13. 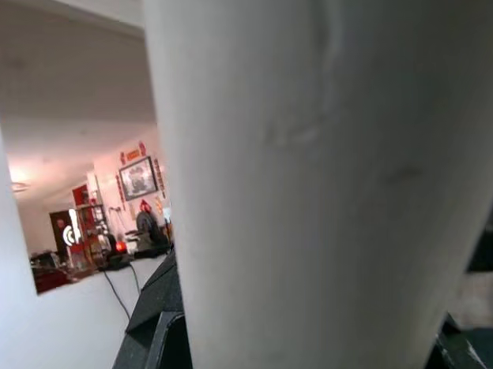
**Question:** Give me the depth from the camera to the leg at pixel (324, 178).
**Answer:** 45 millimeters

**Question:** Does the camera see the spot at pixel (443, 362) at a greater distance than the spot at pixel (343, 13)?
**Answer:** Yes

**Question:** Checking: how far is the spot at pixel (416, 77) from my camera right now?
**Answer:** 41 millimeters

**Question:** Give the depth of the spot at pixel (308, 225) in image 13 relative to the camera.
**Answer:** 47 millimeters

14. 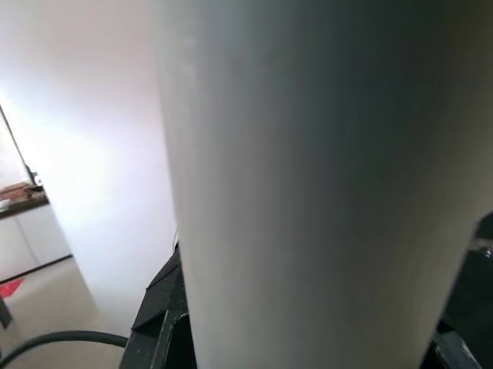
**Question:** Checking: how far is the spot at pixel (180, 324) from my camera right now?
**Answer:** 64 millimeters

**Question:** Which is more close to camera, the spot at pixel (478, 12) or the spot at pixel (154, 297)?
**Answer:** The spot at pixel (478, 12)

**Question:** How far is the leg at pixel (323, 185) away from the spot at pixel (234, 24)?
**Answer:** 25 millimeters

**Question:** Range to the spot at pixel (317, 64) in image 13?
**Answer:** 41 millimeters

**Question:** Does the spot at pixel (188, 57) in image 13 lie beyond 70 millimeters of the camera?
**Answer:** No

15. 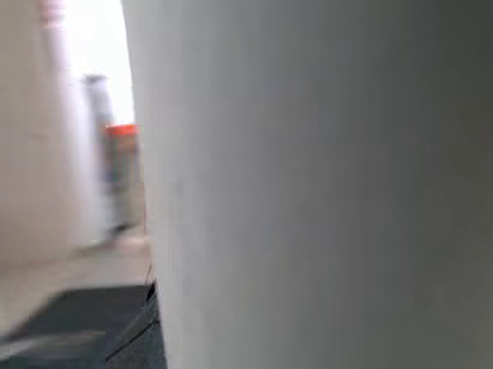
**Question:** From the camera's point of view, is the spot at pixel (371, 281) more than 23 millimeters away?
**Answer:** Yes

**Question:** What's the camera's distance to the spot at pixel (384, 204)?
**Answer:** 43 millimeters

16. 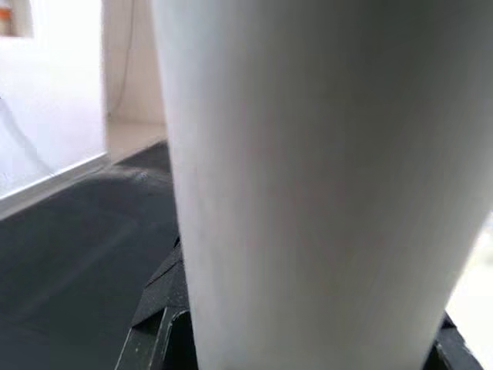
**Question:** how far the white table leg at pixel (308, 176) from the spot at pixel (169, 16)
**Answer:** 31 millimeters

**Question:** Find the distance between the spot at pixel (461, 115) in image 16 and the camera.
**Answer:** 42 millimeters

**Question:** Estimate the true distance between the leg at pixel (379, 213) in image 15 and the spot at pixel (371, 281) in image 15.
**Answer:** 7 millimeters

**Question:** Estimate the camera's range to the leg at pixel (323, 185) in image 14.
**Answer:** 44 millimeters

